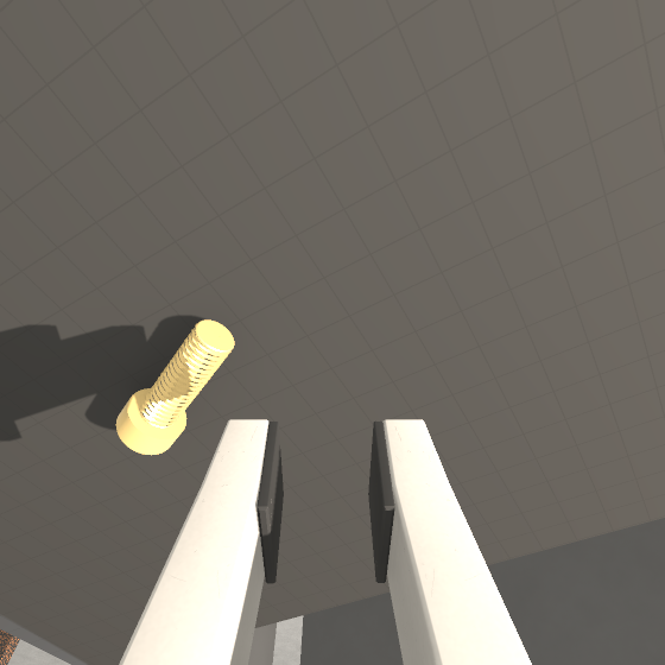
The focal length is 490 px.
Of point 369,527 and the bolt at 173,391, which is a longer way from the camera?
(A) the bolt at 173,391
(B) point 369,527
(B) point 369,527

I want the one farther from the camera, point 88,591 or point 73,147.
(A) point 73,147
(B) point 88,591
(B) point 88,591

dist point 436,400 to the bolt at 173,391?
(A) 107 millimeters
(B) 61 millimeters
(A) 107 millimeters

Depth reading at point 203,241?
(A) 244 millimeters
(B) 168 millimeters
(B) 168 millimeters

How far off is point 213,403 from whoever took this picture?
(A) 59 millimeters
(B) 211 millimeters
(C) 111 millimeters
(B) 211 millimeters

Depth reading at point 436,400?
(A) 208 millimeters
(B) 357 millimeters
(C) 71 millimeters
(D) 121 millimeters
(A) 208 millimeters

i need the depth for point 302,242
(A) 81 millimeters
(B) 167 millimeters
(B) 167 millimeters

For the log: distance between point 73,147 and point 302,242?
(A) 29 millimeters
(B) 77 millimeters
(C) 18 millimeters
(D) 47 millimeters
(B) 77 millimeters

